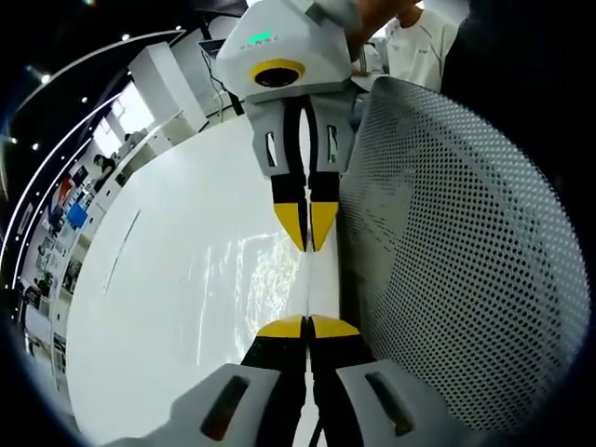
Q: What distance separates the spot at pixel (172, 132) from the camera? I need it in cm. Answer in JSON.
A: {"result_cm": 285.2}
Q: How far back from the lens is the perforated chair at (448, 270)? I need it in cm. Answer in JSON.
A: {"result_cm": 9.7}
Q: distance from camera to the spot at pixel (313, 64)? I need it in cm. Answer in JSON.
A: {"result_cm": 7.1}
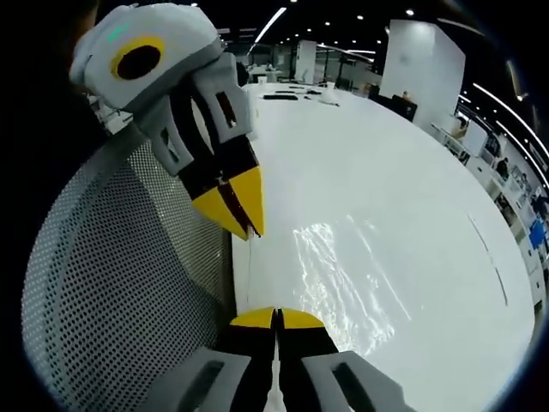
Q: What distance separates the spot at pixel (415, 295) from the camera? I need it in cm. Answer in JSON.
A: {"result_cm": 16.6}
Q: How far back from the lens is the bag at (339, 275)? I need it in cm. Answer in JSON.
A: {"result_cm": 19.0}
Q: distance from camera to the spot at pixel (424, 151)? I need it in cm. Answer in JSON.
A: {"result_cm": 51.7}
